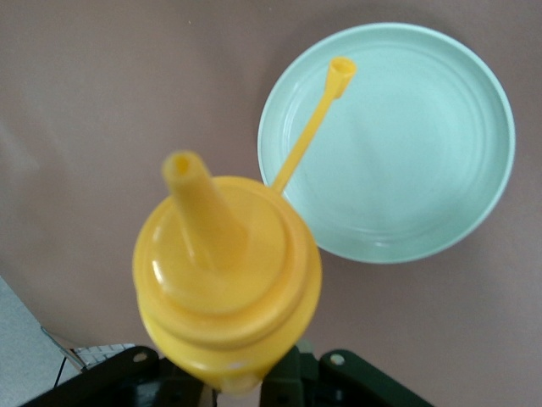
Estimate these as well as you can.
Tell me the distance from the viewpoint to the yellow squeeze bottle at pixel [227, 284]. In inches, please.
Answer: Somewhere near 3.1 inches.
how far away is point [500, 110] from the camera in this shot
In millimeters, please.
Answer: Estimated at 230 millimeters.
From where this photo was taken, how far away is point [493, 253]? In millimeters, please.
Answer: I'd estimate 294 millimeters.
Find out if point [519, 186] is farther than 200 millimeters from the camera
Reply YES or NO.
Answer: YES
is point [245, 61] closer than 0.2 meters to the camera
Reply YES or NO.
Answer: NO
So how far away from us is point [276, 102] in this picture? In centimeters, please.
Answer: Around 28.8 centimeters.
